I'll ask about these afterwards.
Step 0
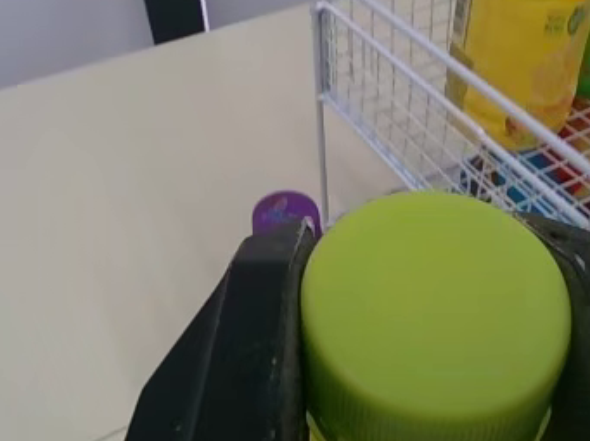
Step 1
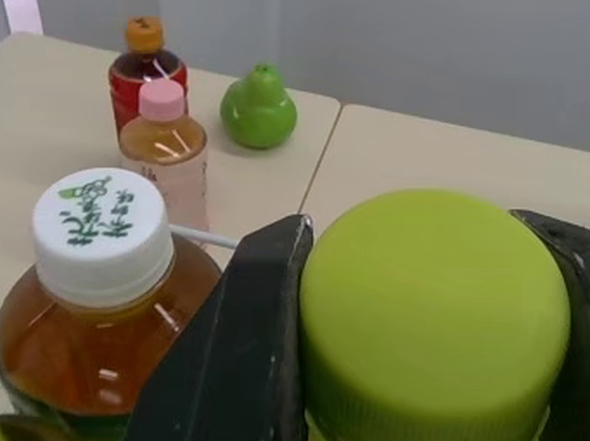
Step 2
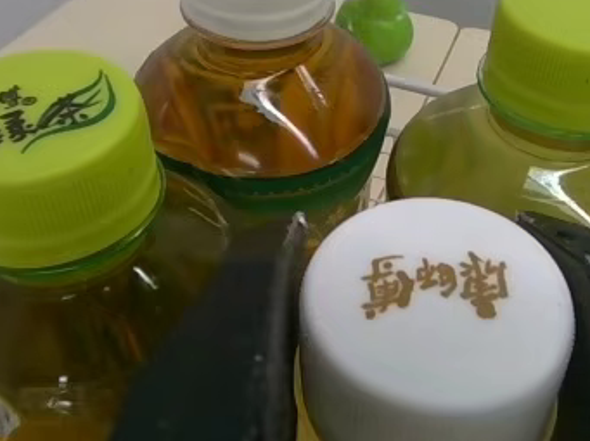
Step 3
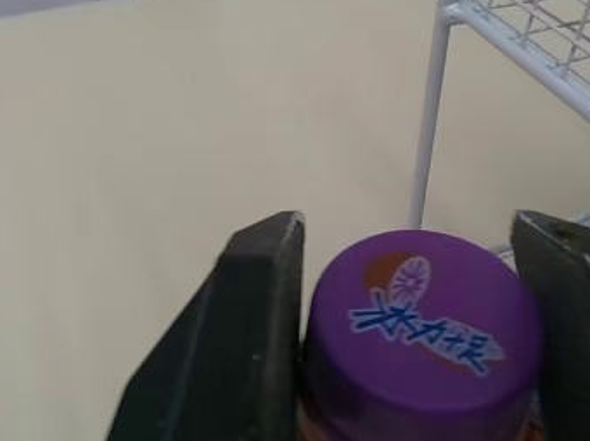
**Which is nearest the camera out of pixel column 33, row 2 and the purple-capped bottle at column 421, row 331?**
The purple-capped bottle at column 421, row 331

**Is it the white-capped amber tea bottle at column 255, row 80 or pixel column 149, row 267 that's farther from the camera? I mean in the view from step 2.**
The white-capped amber tea bottle at column 255, row 80

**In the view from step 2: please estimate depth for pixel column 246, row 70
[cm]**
14.1 centimetres

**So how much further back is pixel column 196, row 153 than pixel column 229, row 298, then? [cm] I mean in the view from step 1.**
40.4 centimetres

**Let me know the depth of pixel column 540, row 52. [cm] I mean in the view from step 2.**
10.0 centimetres

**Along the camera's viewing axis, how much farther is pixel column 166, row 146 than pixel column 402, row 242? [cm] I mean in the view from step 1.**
38.7 centimetres

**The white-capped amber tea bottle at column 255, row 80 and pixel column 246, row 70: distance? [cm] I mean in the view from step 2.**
0.3 centimetres

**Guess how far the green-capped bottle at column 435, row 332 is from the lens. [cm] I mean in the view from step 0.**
7.2 centimetres

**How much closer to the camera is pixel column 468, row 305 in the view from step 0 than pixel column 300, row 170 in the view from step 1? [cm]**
54.0 centimetres

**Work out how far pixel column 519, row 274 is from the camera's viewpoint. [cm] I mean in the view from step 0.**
7.6 centimetres

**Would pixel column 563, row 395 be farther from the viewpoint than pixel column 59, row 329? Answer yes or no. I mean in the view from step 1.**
No

